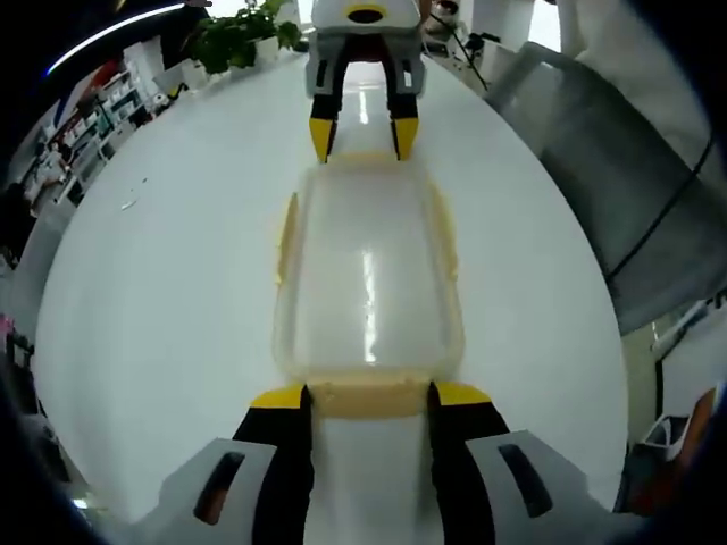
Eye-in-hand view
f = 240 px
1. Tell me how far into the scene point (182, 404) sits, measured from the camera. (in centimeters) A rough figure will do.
approximately 11 centimeters
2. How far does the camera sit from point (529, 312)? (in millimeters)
approximately 141 millimeters
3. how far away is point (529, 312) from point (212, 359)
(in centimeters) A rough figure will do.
approximately 22 centimeters
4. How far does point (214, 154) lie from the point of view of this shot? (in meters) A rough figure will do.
approximately 0.24 meters
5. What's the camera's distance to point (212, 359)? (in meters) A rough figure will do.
approximately 0.13 meters
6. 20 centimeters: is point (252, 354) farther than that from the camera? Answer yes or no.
no
